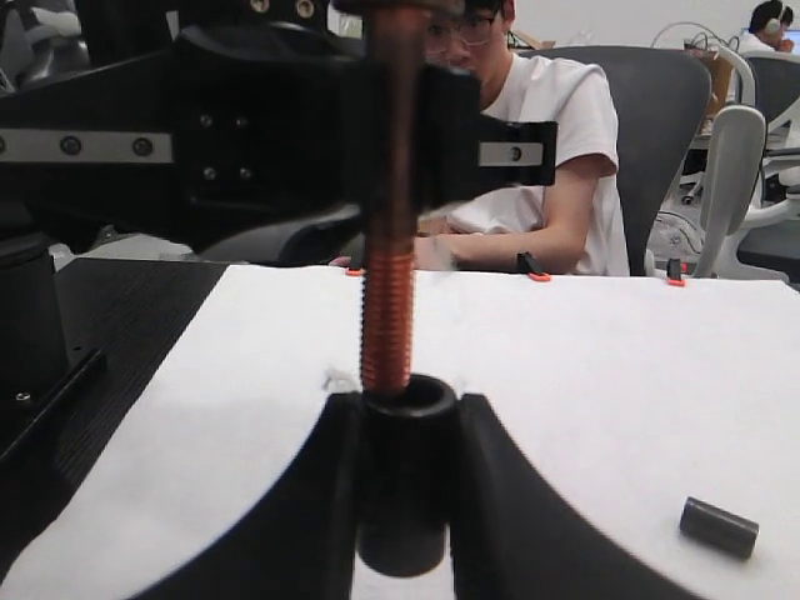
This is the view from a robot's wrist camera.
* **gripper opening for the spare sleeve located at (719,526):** 2 cm
